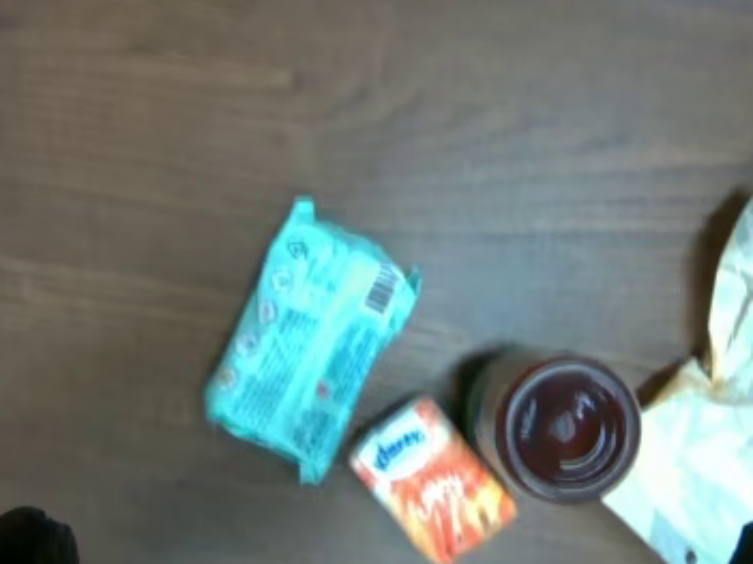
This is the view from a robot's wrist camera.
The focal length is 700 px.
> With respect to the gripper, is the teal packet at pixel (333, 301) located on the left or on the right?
Left
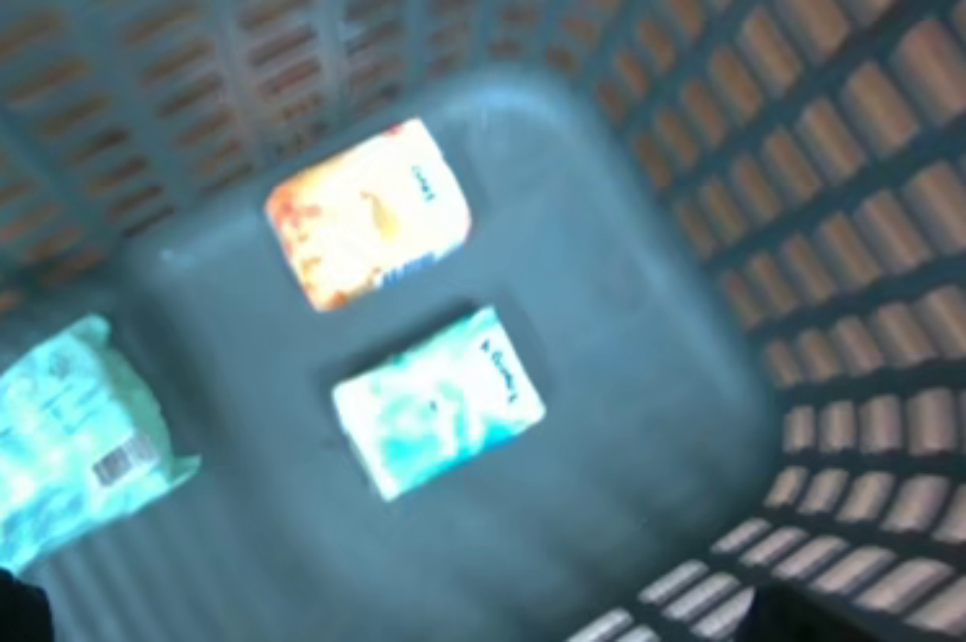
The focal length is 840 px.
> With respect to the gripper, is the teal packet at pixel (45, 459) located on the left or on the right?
Left
